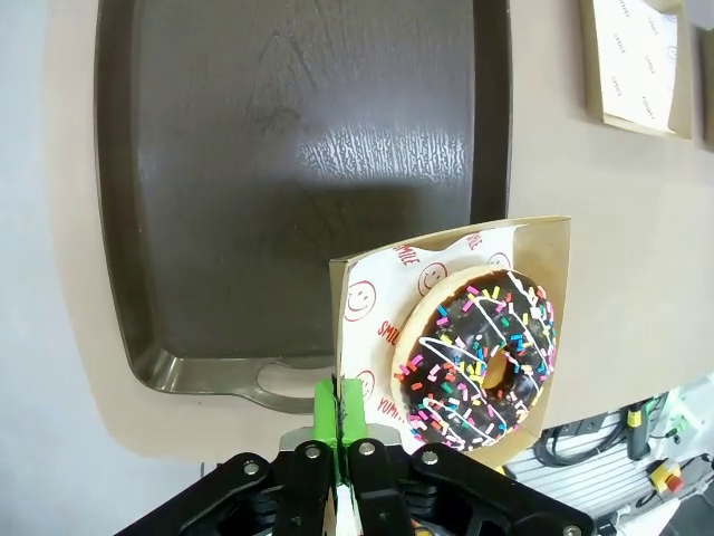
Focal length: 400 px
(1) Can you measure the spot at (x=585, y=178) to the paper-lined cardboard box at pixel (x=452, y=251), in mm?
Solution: 221 millimetres.
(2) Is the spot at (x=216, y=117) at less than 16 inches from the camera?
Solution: Yep.
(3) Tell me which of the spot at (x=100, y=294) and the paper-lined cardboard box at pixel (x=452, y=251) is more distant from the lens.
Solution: The spot at (x=100, y=294).
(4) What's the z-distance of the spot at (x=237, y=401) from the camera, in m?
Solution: 0.33 metres.
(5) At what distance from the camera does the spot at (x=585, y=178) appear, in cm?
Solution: 30 centimetres.
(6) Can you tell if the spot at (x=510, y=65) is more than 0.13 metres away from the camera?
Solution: Yep.
